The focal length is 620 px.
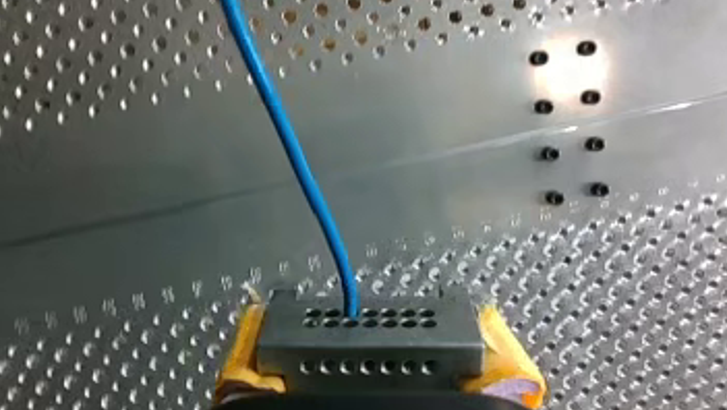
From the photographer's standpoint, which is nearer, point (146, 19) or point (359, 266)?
point (146, 19)

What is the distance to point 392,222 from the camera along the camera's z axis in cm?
41.6

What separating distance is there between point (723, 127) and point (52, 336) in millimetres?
467

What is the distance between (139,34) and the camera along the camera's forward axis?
38.5cm

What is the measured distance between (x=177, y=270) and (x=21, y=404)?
0.478ft

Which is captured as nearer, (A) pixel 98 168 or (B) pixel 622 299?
(A) pixel 98 168

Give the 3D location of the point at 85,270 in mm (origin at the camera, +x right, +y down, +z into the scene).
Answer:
(-183, 43, 409)

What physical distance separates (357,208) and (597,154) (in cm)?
16.2

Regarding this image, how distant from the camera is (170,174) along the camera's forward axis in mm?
401

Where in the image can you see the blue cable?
(293,148)

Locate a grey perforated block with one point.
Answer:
(373, 346)

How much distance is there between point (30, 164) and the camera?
0.394 metres

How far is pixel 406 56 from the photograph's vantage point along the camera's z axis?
396 mm

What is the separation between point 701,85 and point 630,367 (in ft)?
0.651

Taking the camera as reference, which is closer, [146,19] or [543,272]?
[146,19]

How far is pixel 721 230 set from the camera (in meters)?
0.431

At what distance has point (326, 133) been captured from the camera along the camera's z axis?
40.2 cm

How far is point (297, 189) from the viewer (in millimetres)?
407

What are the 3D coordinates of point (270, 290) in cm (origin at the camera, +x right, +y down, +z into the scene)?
(-6.3, 5.8, 41.9)
